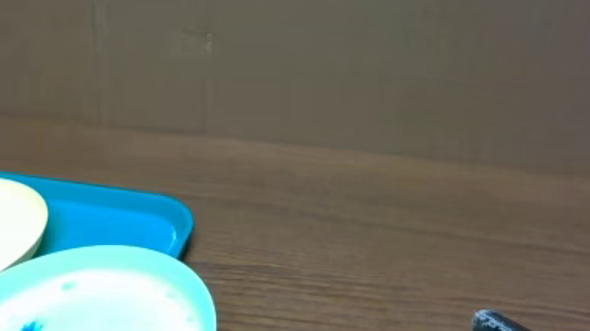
which nearer pixel (466, 29) vs pixel (141, 123) ... Pixel (466, 29)
pixel (515, 222) observed depth ... 20.3 inches
estimated depth of pixel (180, 103) ... 24.6 inches
